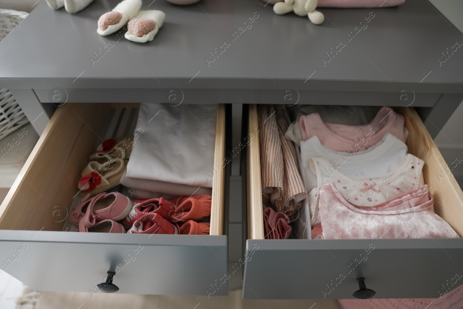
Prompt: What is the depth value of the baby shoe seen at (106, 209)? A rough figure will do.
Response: 76 cm.

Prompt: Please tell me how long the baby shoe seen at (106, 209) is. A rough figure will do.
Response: 11 cm.

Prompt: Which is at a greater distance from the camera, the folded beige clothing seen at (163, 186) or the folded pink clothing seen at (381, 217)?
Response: The folded beige clothing.

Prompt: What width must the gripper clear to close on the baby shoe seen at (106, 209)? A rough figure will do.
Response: 5 cm.

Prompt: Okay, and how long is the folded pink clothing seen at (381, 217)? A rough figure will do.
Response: 21 cm.

